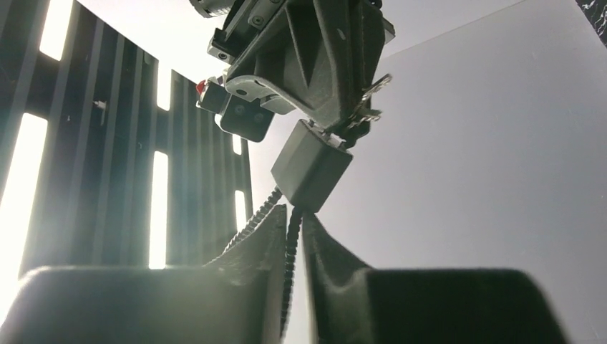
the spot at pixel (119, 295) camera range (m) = 0.03
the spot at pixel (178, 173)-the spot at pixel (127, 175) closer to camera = spot at pixel (127, 175)
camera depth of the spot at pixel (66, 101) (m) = 1.82
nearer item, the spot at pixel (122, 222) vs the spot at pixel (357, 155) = spot at pixel (357, 155)
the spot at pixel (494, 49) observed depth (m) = 0.80
